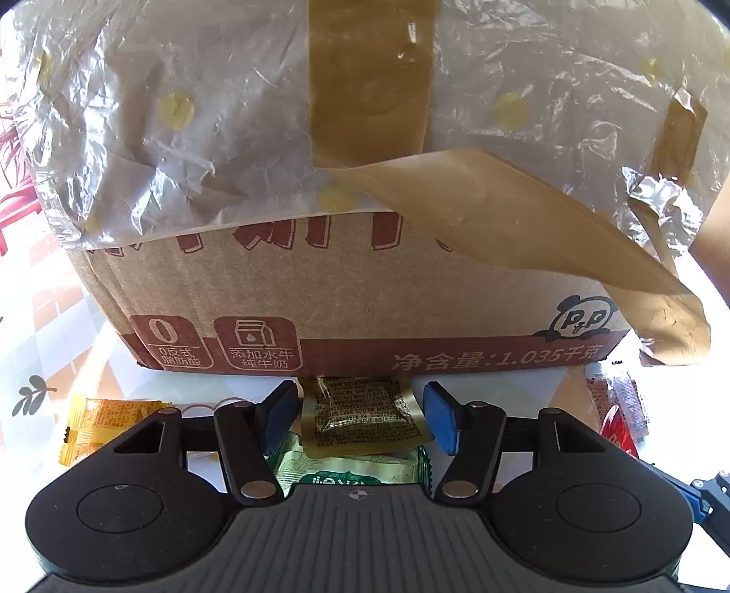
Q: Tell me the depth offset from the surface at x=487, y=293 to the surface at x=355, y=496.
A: Approximately -2.3in
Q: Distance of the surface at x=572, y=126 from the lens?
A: Approximately 2.6in
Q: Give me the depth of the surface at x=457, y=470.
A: Approximately 2.6in
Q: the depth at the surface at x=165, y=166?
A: Approximately 2.7in
